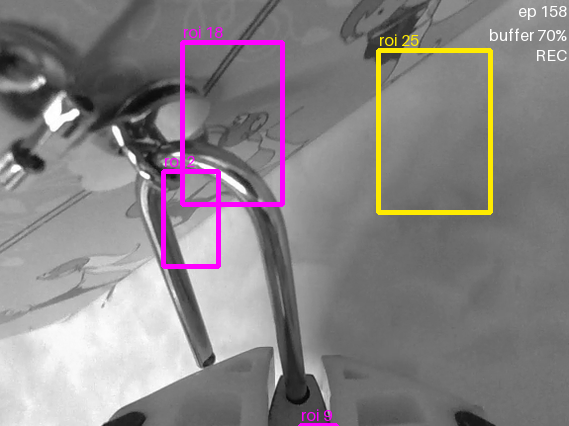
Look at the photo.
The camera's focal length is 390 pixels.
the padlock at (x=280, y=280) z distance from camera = 75 mm
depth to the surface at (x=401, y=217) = 95 mm
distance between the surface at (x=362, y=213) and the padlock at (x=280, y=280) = 34 mm
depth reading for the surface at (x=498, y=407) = 86 mm
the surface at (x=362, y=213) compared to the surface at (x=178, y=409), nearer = the surface at (x=178, y=409)
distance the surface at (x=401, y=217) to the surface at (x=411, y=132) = 21 mm
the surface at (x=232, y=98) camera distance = 74 mm
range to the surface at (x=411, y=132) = 94 mm
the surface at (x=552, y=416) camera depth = 82 mm
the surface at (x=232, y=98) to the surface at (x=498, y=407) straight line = 89 mm
